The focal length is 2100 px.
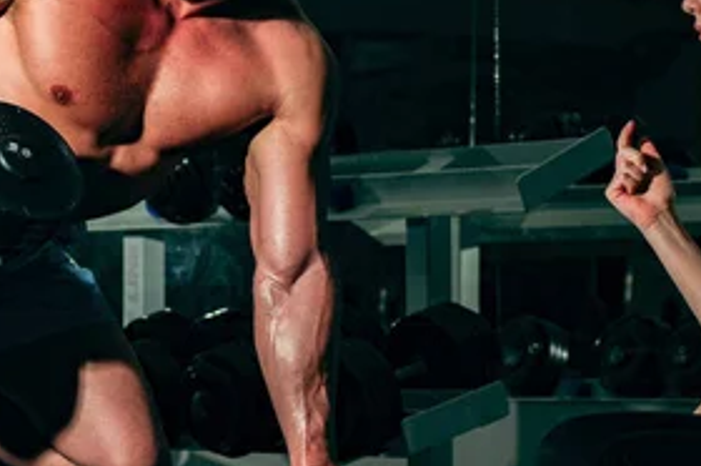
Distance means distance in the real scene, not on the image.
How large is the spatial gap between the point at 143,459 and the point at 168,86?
1.64ft

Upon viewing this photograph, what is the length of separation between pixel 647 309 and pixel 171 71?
8.40 feet

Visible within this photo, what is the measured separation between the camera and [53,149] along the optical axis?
8.06 ft

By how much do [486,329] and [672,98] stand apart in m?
1.65

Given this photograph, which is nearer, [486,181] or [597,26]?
[486,181]

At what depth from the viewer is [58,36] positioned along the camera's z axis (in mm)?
2709

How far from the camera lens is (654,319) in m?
4.67

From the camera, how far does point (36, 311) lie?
287 cm

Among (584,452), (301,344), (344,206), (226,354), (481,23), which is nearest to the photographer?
(584,452)

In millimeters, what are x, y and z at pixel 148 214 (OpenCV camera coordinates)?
(-430, -40, 4476)

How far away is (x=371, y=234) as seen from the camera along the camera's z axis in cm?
511

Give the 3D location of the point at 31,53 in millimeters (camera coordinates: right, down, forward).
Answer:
(-415, -233, 2721)

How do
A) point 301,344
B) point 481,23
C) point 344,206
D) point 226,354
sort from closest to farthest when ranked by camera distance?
point 301,344 < point 226,354 < point 344,206 < point 481,23

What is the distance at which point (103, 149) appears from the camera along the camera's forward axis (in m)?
2.77

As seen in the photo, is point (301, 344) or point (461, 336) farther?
point (461, 336)

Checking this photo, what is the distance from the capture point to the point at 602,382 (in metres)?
4.54

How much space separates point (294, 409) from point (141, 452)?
0.25 metres

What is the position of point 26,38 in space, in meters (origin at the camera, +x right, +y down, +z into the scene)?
(-0.42, -0.25, 2.72)

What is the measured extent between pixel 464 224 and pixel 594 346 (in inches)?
15.5

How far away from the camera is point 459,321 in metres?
3.75

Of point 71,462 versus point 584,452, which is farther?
point 71,462

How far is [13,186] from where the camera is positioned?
7.85 ft

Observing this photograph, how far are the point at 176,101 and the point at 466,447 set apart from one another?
6.01 ft
